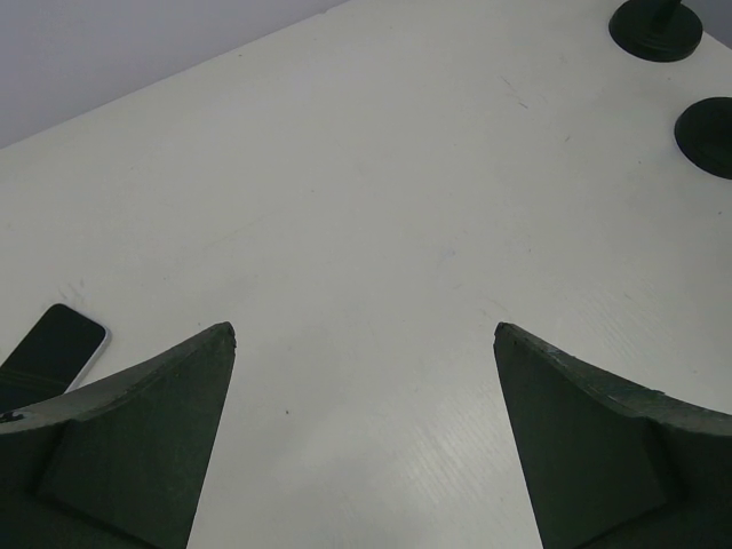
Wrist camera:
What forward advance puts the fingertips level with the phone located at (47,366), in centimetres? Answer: 11.1
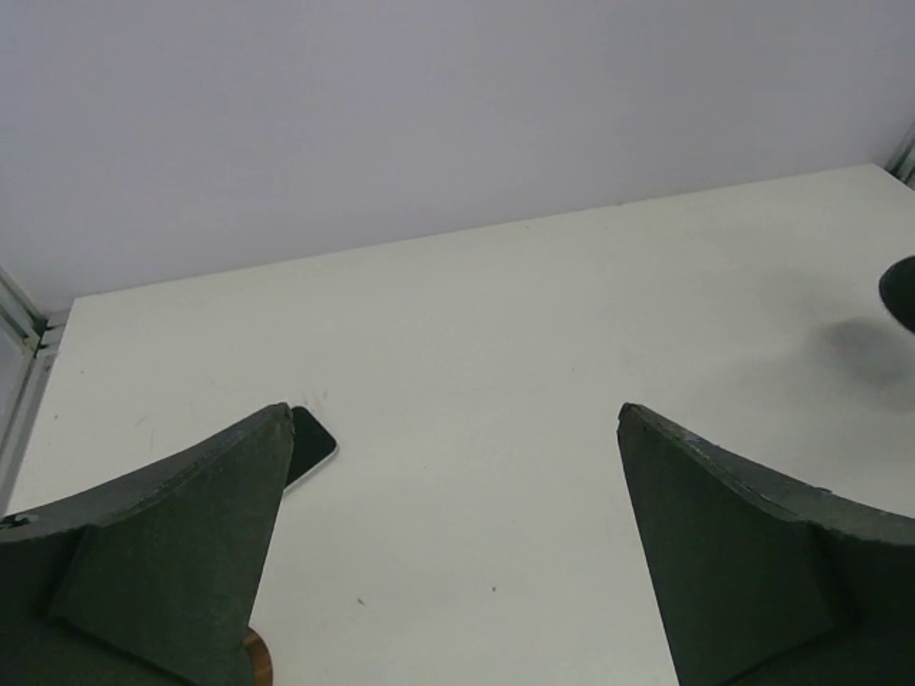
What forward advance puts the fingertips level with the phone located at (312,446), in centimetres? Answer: 17.4
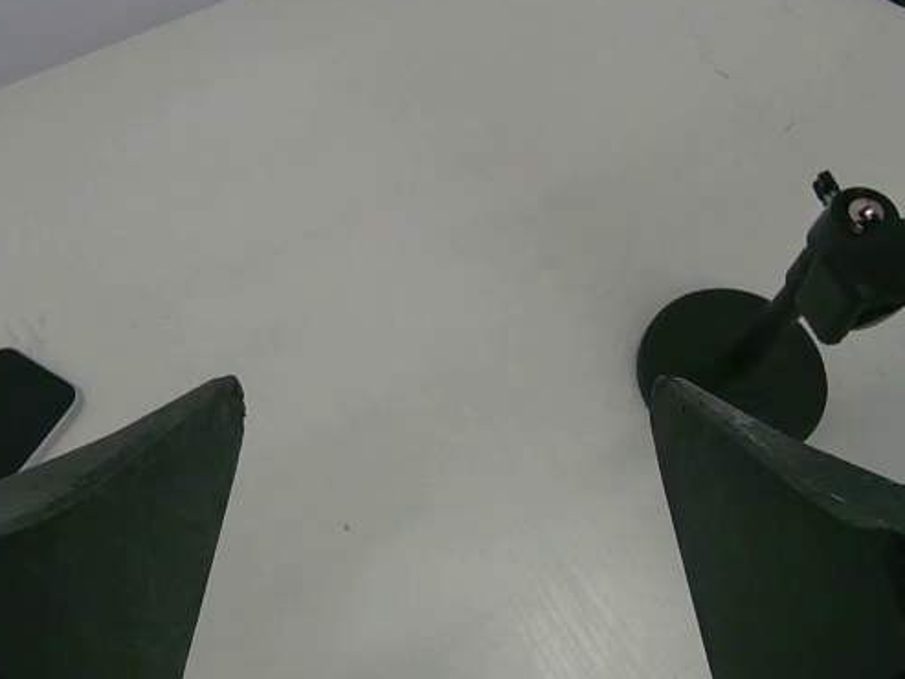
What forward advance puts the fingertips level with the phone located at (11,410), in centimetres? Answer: 14.3
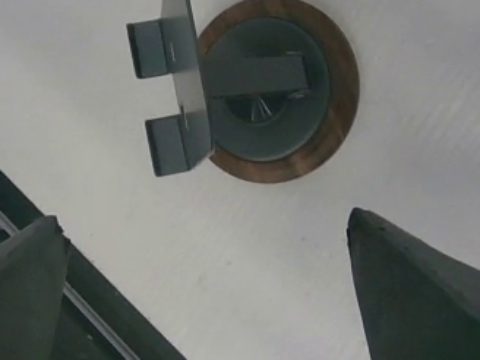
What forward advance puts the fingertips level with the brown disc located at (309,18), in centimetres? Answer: 14.4
